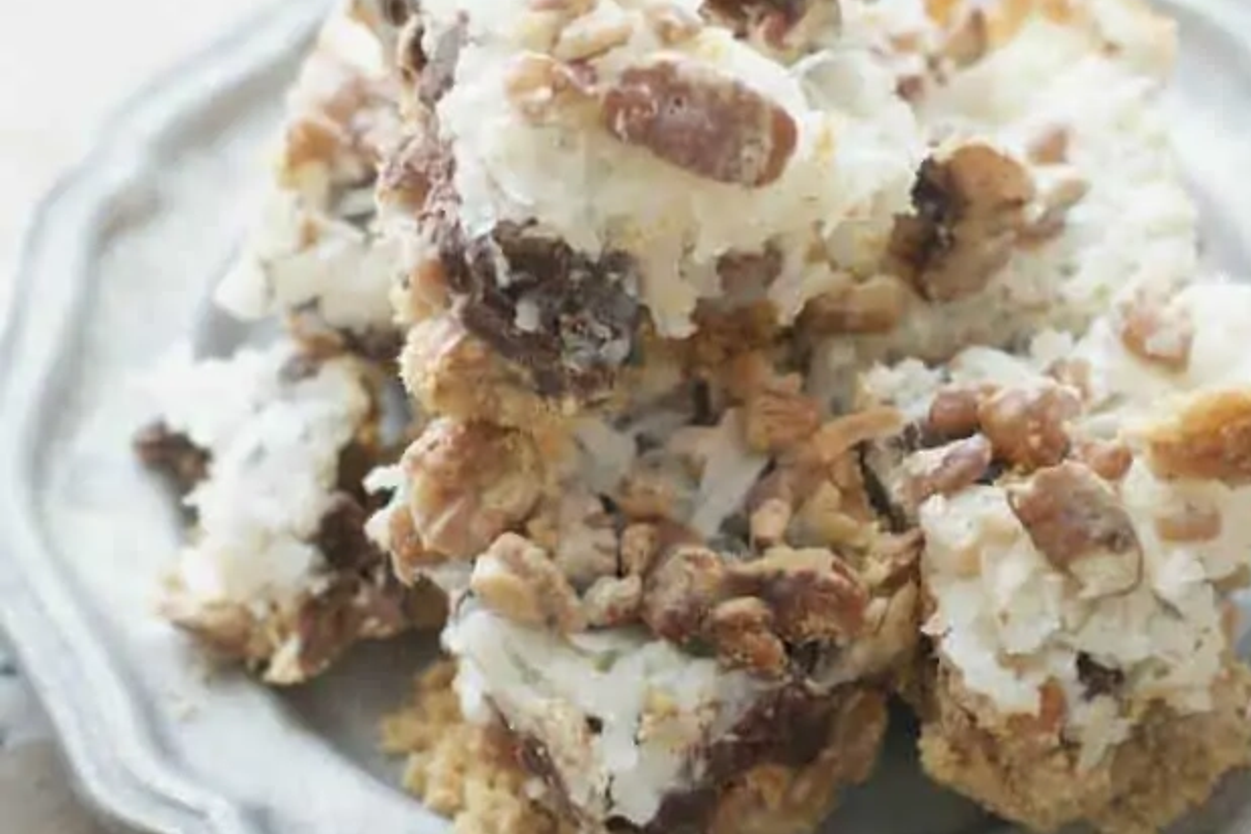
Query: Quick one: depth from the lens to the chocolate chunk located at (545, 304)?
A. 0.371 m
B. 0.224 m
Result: A
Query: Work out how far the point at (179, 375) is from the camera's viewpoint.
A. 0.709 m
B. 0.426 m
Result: B
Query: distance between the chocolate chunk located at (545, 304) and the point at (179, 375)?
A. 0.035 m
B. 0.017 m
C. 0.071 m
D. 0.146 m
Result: C
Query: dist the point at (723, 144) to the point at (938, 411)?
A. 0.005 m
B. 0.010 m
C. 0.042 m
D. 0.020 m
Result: C
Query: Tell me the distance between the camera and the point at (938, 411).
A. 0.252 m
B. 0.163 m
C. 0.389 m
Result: C
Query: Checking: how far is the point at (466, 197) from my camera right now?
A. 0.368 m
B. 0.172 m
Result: A
